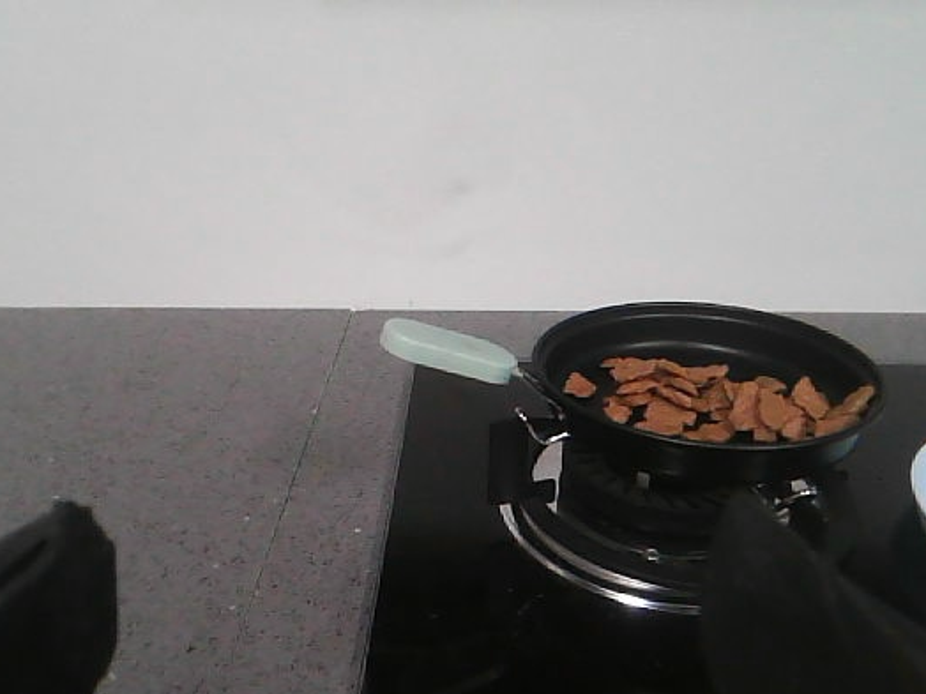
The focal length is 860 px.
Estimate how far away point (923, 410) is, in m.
0.565
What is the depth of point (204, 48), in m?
0.625
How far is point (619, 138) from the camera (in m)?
0.645
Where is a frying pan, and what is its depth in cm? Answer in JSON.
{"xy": [753, 343], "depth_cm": 48.7}
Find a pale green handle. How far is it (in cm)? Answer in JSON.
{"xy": [419, 343], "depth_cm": 38.4}
